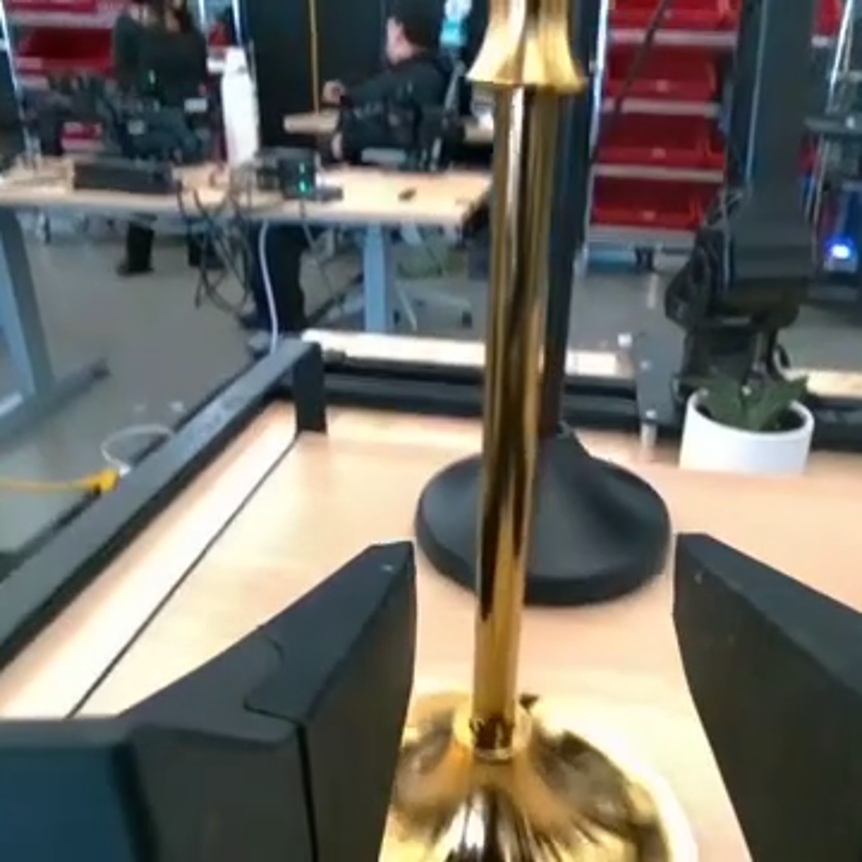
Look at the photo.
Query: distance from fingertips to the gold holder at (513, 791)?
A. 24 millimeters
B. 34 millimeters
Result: B
